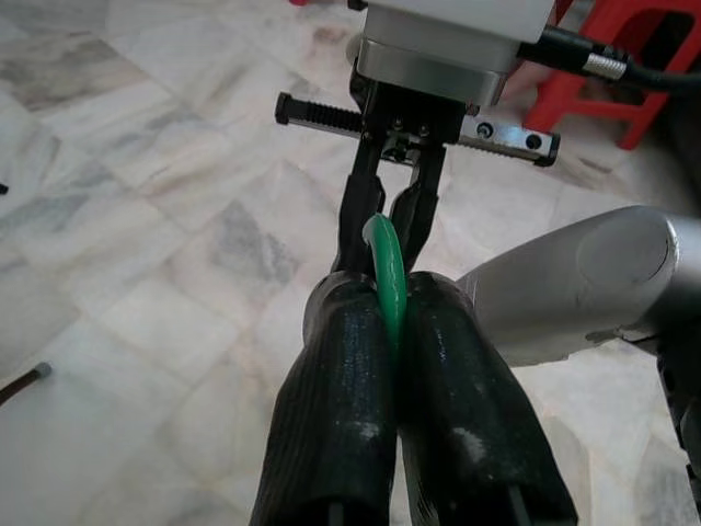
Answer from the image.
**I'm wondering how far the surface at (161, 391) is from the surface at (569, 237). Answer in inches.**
approx. 31.6 inches

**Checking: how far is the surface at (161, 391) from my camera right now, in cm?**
approx. 85.4 centimeters

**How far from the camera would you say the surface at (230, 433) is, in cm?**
approx. 82.7 centimeters

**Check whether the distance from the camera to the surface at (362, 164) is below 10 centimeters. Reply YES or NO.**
NO

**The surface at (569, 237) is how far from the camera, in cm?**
approx. 30.4 centimeters

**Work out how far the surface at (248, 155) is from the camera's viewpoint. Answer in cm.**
approx. 113.5 centimeters

